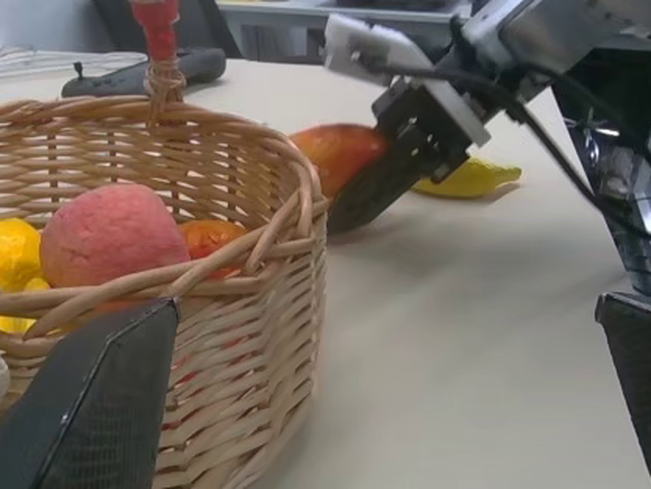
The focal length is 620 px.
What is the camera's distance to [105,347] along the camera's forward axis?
0.074m

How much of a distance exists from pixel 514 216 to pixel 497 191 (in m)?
0.048

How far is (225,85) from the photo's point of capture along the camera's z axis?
0.778 meters

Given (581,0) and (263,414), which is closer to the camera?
(263,414)

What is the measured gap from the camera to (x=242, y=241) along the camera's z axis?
7.06 inches

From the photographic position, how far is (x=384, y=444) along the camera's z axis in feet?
0.830

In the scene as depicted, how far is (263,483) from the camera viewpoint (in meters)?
0.230

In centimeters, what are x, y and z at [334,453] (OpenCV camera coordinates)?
(0.4, 8.5, 24.6)

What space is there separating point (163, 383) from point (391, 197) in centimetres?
31.3

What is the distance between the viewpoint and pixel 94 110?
33.5 cm

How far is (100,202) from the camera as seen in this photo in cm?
25.6

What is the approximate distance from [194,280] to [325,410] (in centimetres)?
12.6

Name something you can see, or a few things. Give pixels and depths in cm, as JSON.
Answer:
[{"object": "mango", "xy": [344, 149], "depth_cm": 38.4}]

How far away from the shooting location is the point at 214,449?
203mm

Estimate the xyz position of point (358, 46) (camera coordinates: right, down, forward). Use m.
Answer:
(0.019, -0.115, 0.362)

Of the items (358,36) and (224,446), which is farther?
(358,36)

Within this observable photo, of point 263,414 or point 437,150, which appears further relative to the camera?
point 437,150

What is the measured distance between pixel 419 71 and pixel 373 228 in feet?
0.386
